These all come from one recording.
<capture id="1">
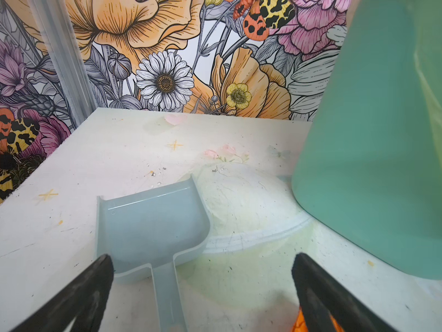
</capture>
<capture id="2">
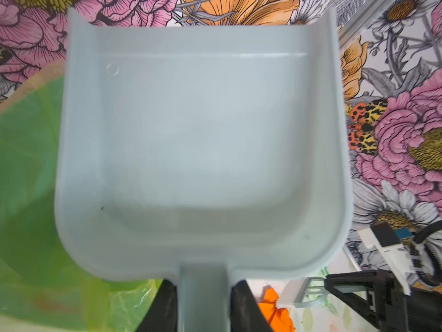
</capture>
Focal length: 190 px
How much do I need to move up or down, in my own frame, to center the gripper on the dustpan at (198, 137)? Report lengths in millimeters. The dustpan at (198, 137) is 54 mm up.
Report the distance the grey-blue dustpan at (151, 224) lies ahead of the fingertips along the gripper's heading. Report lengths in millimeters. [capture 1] 111 mm more.
